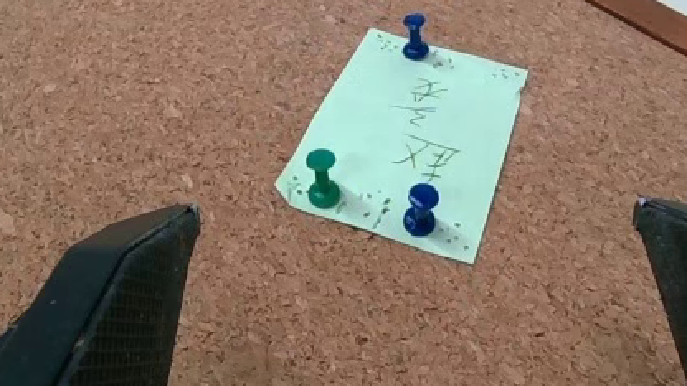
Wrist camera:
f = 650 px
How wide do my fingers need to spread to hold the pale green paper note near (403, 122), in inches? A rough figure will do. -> 2
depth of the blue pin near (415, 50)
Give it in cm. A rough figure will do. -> 20
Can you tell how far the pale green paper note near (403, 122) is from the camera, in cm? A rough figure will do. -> 18
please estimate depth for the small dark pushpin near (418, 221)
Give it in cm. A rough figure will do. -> 15
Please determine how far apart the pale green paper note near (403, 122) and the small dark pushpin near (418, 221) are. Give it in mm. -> 36
